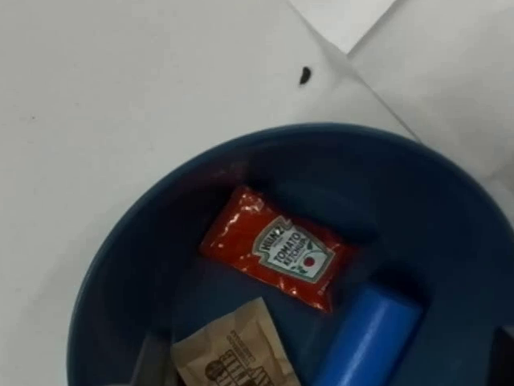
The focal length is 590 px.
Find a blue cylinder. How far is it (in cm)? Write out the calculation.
Position in the image: (384, 314)
Edges: (334, 340), (392, 369)
Apparent size = √((392 − 334)² + (369 − 340)²) = 65 px
Physical size ≈ 2.9 cm
Depth = focal length × physical size / apparent size = 590 × 2.9 / 65 = 26.3 cm
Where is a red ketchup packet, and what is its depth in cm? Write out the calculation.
Position in the image: (280, 248)
Edges: (218, 217), (336, 273)
Apparent size = √((336 − 218)² + (273 − 217)²) = 131 px
Physical size ≈ 5.8 cm
Depth = focal length × physical size / apparent size = 590 × 5.8 / 131 = 26.1 cm
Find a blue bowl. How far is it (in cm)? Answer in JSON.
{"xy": [348, 176], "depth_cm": 24.2}
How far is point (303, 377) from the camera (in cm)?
28.6
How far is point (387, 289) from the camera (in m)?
0.268
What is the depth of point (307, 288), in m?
0.264
